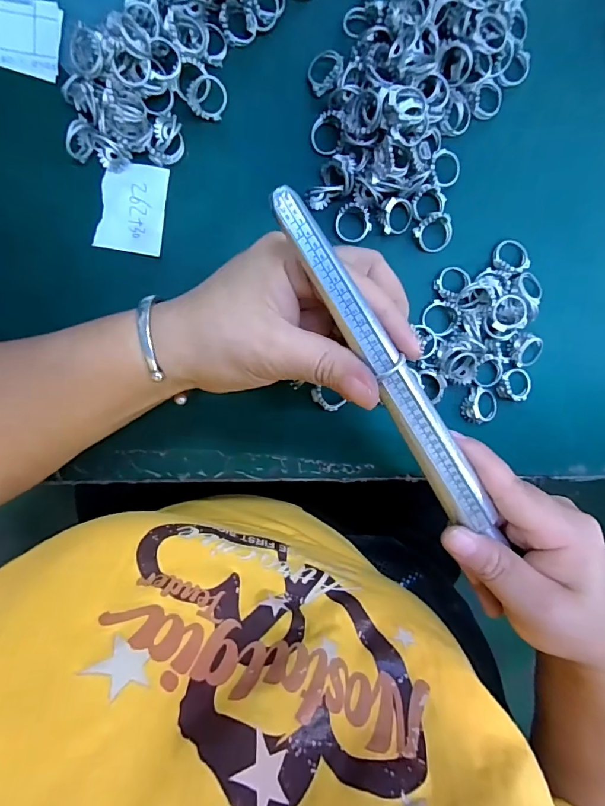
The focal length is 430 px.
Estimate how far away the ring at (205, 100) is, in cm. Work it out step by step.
Edge pixels: (206, 73), (206, 121)
Actual span ≈ 2.8 cm
Span in the image = 121 - 73 = 48 px
Depth = focal length × actual span / span in the image = 430 × 2.8 / 48 = 25.1 cm
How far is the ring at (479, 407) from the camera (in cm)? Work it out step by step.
Edge pixels: (479, 385), (479, 424)
Actual span ≈ 2.6 cm
Span in the image = 424 - 385 = 39 px
Depth = focal length × actual span / span in the image = 430 × 2.6 / 39 = 28.7 cm
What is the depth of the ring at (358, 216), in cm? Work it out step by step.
Edge pixels: (352, 201), (352, 244)
Actual span ≈ 2.6 cm
Span in the image = 244 - 201 = 43 px
Depth = focal length × actual span / span in the image = 430 × 2.6 / 43 = 26.0 cm
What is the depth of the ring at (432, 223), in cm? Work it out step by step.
Edge pixels: (434, 211), (434, 253)
Actual span ≈ 2.6 cm
Span in the image = 253 - 211 = 42 px
Depth = focal length × actual span / span in the image = 430 × 2.6 / 42 = 26.6 cm
